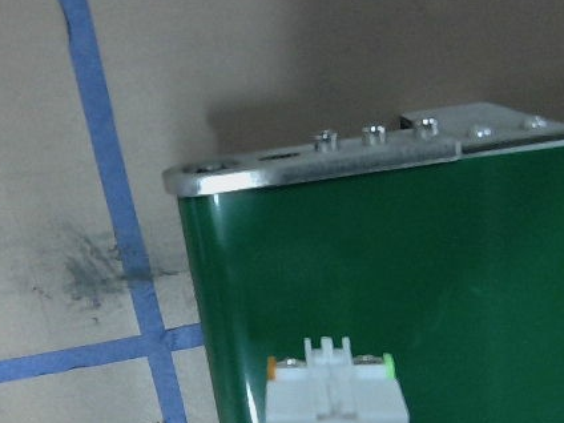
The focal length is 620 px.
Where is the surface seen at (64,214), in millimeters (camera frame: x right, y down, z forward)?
(-84, 1, 238)

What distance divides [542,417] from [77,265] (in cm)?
17.8

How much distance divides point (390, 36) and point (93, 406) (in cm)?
19.3

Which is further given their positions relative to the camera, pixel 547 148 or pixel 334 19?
pixel 334 19

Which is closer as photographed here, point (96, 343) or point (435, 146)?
point (435, 146)

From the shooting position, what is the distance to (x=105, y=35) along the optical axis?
0.729 feet

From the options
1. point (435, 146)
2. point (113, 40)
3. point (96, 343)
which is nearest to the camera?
point (435, 146)

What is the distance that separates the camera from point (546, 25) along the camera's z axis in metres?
0.231

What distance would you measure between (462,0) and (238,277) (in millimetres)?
133

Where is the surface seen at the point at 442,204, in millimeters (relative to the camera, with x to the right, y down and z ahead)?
(45, -2, 174)

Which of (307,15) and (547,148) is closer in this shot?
(547,148)

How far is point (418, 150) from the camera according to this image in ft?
0.551

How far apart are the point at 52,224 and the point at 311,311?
11.6 centimetres

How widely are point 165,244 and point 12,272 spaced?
0.201 ft

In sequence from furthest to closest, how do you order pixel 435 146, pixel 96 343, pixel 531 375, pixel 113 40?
pixel 96 343
pixel 113 40
pixel 531 375
pixel 435 146

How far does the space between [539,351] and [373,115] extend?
10.3cm

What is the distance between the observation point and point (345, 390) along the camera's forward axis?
13.7cm

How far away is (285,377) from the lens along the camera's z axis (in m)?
0.144

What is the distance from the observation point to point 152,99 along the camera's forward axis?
9.01 inches

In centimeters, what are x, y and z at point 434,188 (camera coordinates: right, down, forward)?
(4.3, -0.6, 17.3)

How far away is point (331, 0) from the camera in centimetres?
22.4

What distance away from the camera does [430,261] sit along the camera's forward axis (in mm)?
179

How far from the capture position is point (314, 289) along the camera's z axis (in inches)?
7.02
